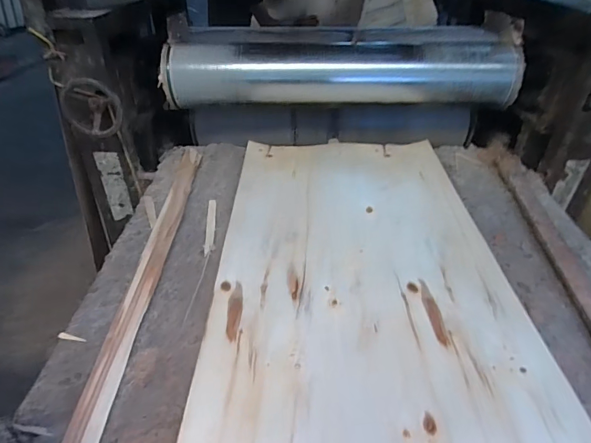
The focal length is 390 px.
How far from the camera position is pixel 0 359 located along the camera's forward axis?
1.615 m

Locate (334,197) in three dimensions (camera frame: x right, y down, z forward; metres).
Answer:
(0.105, -0.066, 1.055)

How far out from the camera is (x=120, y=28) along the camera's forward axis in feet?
3.749

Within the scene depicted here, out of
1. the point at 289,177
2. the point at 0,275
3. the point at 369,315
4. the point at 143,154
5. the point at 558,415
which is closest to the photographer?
the point at 558,415

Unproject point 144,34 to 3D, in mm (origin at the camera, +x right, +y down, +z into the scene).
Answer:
(-635, -786, 1651)

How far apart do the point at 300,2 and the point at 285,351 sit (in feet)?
6.794

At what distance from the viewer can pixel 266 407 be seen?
0.619 m

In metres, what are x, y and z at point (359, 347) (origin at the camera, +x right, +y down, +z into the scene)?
(0.114, 0.226, 0.702)

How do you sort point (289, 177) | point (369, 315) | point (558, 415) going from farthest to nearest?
point (289, 177), point (369, 315), point (558, 415)

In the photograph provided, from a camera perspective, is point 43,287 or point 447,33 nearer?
point 447,33

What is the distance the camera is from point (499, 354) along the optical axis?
0.695 meters

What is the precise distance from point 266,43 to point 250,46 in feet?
0.157

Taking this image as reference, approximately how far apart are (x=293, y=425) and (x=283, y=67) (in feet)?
3.361

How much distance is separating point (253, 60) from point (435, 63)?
54.7cm

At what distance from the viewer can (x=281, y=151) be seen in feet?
4.205

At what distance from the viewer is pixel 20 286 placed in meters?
2.016

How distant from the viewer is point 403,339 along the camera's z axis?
0.716 metres

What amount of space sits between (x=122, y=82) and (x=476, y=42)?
1062 millimetres

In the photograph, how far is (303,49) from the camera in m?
1.207

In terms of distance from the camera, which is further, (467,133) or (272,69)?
(467,133)

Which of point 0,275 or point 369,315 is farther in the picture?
point 0,275

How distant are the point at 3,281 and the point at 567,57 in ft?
8.445

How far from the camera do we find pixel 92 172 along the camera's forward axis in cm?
122.8
